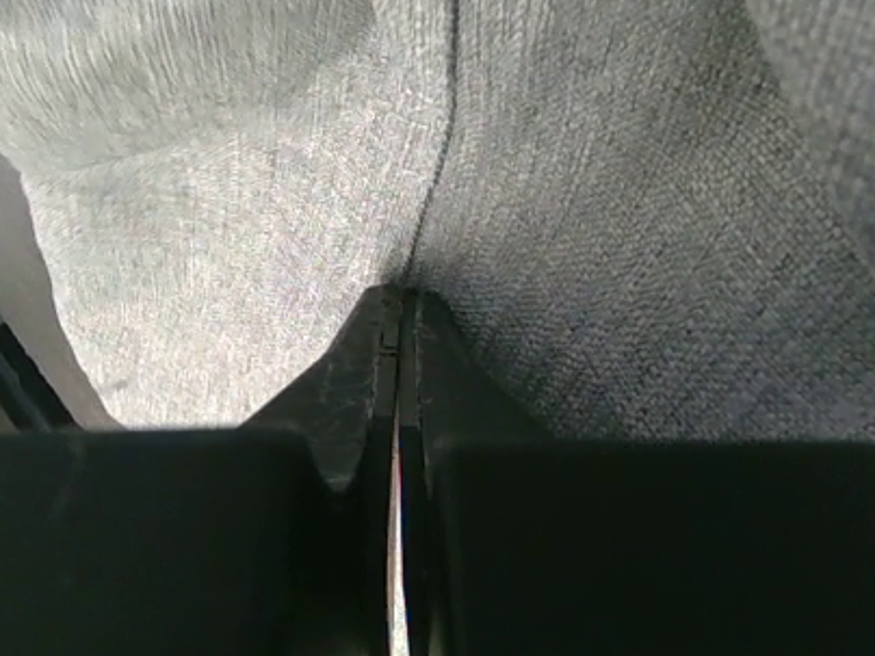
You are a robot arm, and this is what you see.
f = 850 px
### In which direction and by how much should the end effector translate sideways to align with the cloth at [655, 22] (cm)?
right 2.9 centimetres

